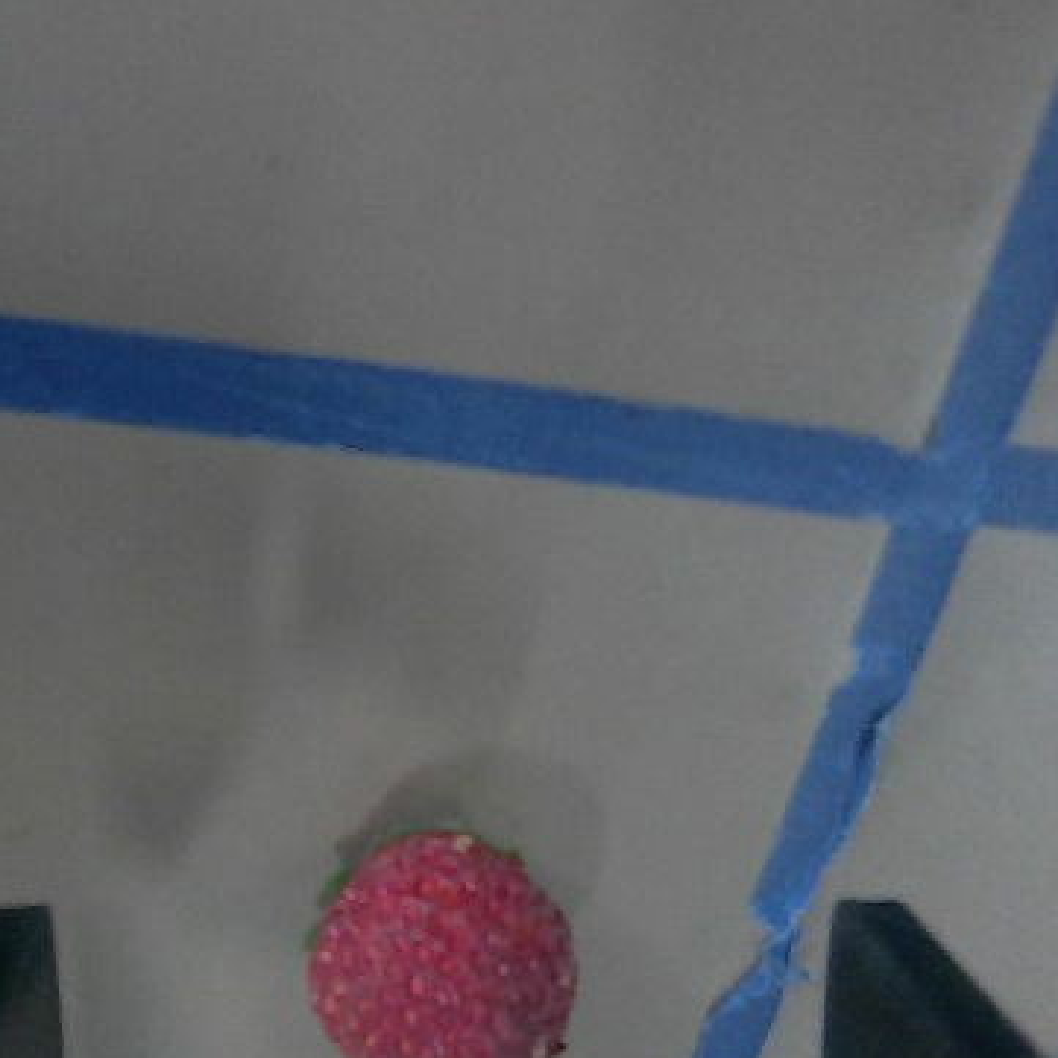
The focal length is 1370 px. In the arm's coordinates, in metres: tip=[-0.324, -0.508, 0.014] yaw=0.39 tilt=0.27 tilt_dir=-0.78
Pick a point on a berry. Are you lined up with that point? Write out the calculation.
Berry: pixel (444, 974)
Where the gripper would land: (437, 953)
Gap right in the image ≈ -0.001 m
Gap up in the image ≈ 0.006 m
Image right, in the arm's axes = (cos(yaw), sin(yaw)) = (cos(0.39), sin(0.39)) = (0.925, 0.380)
Image up, in the arm's axes = (-sin(yaw), cos(yaw)) = (-0.380, 0.925)
Move = gap right × image right + gap up × image up = -0.001 × (0.925, 0.380) + 0.006 × (-0.380, 0.925) = (-0.003, 0.005) m
New position = tip + move = (-0.324, -0.508) + (-0.003, 0.005) = (-0.327, -0.503) m
Distance to move = √((-0.003)² + 0.005²) = 0.006 m
Lined up (within 0.02 m)? 0.006 < 0.02, so yes
